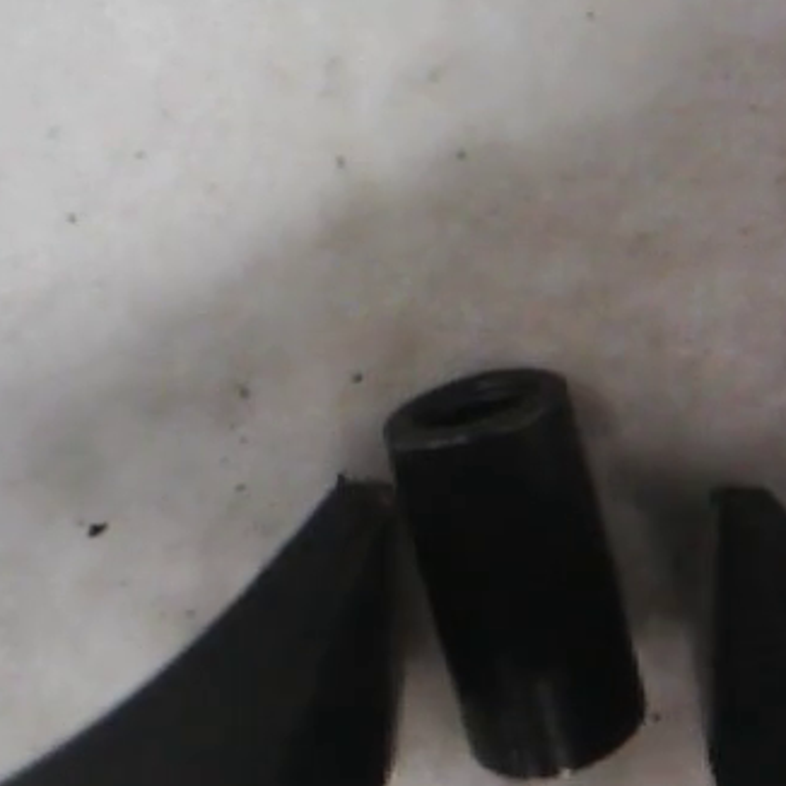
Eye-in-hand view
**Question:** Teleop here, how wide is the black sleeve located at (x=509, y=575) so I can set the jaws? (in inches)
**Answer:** 0.7 in

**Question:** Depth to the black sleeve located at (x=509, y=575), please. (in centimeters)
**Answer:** 10.5 cm

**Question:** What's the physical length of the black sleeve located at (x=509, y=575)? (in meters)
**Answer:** 0.037 m

